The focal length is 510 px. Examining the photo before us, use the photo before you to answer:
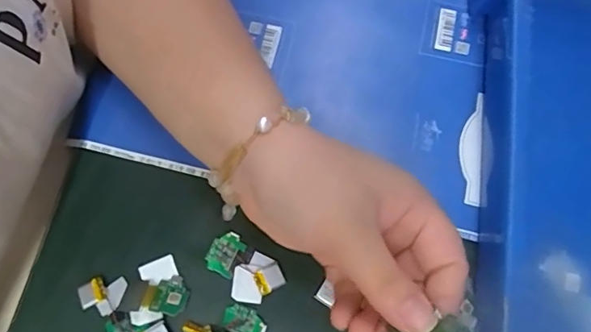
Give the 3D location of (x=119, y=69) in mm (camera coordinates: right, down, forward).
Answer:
(-107, -59, 301)

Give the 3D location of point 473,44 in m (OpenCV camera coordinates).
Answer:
(0.121, -0.083, 0.349)

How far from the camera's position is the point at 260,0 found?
35.7cm

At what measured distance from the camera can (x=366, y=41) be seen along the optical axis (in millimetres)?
350

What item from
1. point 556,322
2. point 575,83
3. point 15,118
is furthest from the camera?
point 575,83

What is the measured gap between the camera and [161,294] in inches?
11.69

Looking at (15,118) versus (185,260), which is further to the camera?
(185,260)

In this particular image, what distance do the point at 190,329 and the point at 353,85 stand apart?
186 millimetres

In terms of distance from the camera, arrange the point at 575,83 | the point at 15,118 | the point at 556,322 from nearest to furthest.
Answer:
1. the point at 15,118
2. the point at 556,322
3. the point at 575,83

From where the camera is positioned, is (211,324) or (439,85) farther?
(439,85)

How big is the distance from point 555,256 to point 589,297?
0.03 metres

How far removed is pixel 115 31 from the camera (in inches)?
11.25

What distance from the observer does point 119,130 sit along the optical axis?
32.8cm

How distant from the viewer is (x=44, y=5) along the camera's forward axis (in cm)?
24.1

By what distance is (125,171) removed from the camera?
328 millimetres

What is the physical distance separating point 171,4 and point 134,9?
22mm

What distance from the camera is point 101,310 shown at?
302mm

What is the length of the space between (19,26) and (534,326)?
306 millimetres

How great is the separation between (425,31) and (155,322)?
257 mm

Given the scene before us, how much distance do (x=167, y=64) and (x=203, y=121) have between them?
1.59 inches

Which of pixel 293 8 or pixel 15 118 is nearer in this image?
pixel 15 118

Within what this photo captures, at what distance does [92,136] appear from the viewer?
12.92 inches

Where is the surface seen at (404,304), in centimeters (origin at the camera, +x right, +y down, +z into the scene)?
(4.7, 6.0, 22.5)
